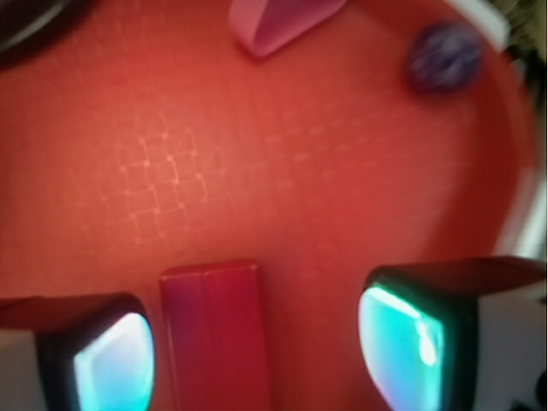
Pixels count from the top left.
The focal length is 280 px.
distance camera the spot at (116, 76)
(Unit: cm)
approx. 9.7 cm
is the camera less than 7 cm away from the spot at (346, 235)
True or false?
false
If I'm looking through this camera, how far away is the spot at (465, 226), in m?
approx. 0.104 m
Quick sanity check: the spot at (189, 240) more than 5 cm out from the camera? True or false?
true
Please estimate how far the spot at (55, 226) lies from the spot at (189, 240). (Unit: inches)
approx. 1.8 in
